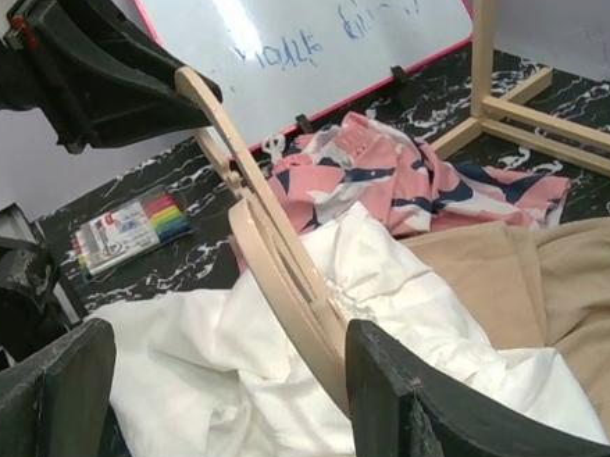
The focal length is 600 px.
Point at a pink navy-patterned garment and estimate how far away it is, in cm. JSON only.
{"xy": [357, 163], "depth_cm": 66.6}
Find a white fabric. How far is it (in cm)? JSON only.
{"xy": [229, 420], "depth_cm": 48.2}
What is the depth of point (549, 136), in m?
0.719
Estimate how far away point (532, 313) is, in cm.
49.9
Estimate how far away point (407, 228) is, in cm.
61.9
